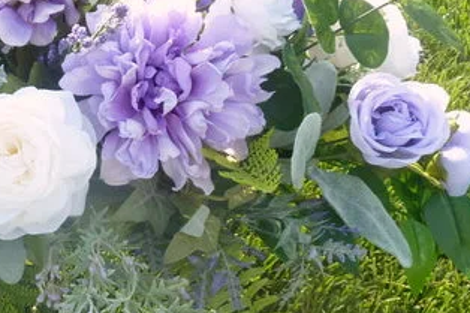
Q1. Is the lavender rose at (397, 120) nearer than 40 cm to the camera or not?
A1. no

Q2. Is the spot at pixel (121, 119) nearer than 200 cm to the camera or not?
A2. yes

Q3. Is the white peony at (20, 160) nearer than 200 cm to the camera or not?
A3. yes

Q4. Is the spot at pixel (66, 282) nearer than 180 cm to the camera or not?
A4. yes

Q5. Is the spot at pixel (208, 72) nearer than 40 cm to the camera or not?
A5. no

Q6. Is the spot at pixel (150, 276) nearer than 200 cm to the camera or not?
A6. yes

